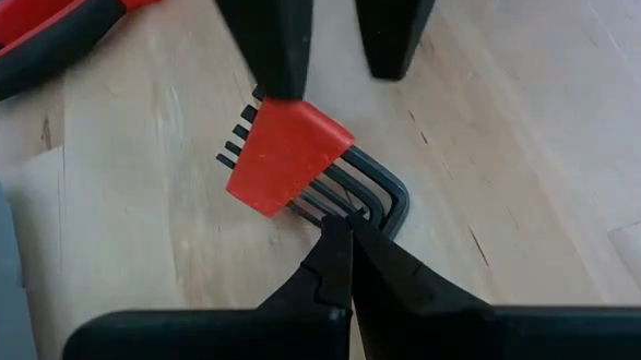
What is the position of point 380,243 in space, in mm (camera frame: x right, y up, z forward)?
(14, -15, 86)

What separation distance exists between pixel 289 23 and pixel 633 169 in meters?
0.095

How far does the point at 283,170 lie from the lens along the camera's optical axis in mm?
94

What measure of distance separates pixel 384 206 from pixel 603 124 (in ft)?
0.209

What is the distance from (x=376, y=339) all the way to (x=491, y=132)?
0.212ft

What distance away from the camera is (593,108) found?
0.098 m

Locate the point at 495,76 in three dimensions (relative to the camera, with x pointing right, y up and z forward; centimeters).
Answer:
(5.3, 3.1, 10.6)

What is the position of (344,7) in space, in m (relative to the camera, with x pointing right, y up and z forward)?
(0.009, 0.064, 0.130)

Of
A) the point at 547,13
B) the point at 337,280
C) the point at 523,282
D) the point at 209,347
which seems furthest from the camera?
the point at 547,13

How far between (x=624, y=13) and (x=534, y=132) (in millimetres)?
47

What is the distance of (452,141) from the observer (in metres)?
0.100

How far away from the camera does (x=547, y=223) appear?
91 millimetres

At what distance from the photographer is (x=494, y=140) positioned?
0.099 metres

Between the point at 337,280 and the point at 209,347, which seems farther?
the point at 337,280

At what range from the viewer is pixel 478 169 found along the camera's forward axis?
0.317 ft

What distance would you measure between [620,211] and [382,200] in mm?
60

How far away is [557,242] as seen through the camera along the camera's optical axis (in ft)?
0.293

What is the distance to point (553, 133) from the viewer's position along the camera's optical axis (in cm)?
9.8

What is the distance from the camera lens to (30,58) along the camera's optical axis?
153mm

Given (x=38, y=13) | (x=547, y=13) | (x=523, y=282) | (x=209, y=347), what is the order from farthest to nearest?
(x=38, y=13)
(x=547, y=13)
(x=523, y=282)
(x=209, y=347)

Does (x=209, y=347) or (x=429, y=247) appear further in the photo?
(x=429, y=247)

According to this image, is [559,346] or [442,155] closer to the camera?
[559,346]
